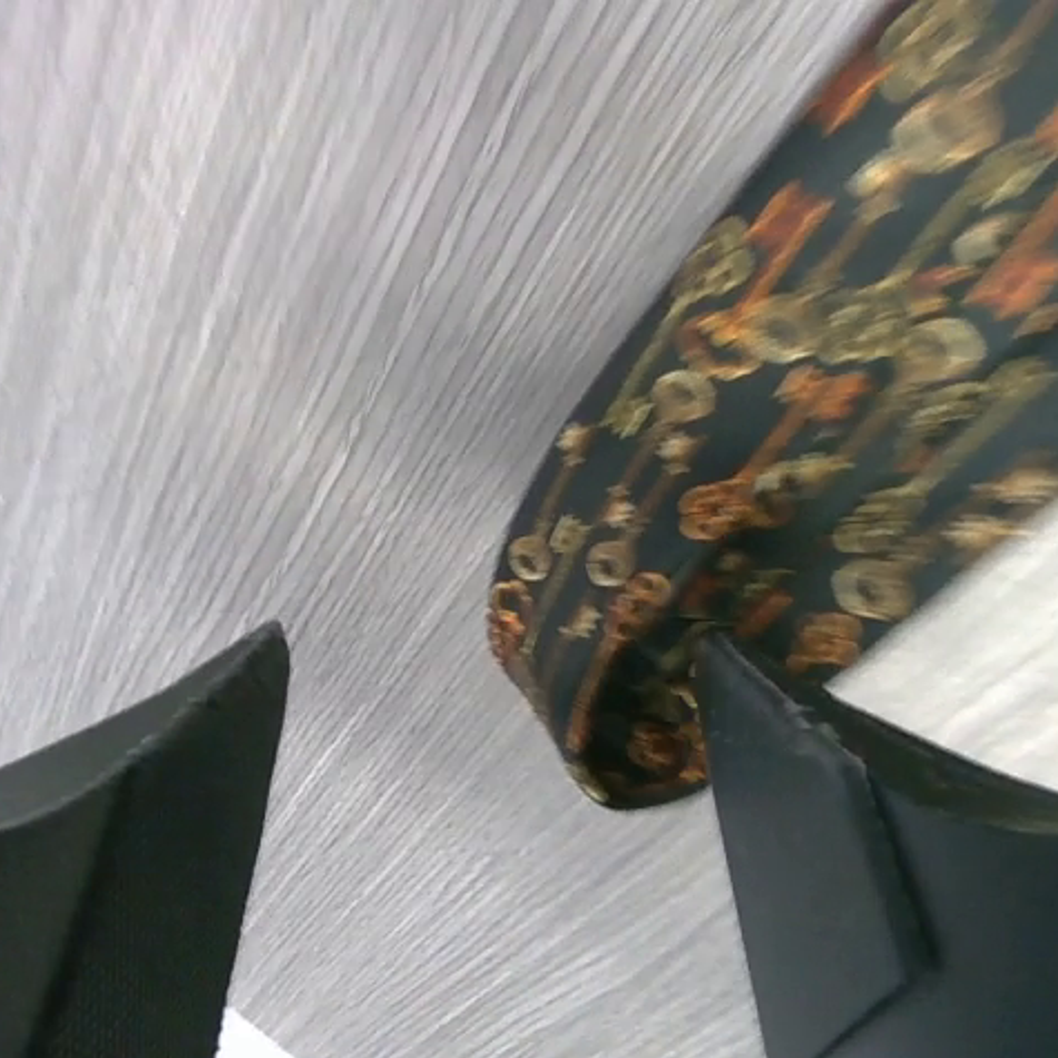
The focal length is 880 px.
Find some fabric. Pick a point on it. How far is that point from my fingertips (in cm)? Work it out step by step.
Where the fingertips would meet: at (501, 646), depth ≈ 14.9 cm
Fabric: at (961, 288), depth ≈ 12.6 cm
Forward = object depth − fingertip depth = 12.6 − 14.9 = -2.3 cm
Right of the fingertips ≈ 6.7 cm
Down from the fingertips ≈ -5.5 cm
Straight-line distance = √(forward² + right² + down²) = √((-2.3)² + 6.7² + (-5.5)²) = 9.0 cm
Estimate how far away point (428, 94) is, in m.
0.148
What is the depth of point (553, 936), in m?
0.230
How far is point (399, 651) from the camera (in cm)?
20.5
